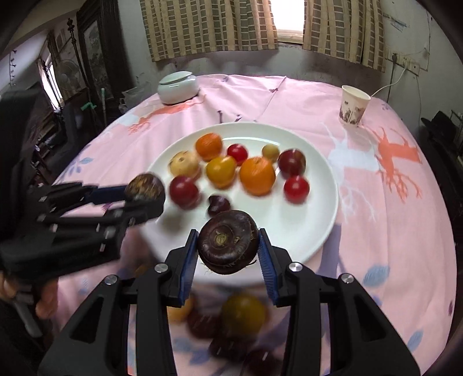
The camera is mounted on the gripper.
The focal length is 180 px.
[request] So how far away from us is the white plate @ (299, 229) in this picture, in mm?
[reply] about 184 millimetres
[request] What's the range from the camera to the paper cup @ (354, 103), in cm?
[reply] about 27.1 centimetres
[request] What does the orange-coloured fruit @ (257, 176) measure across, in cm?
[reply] about 4.2 centimetres
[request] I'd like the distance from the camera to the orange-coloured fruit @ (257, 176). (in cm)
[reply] about 20.5 centimetres
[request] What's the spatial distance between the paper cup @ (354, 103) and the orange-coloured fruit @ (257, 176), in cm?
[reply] about 28.9 centimetres
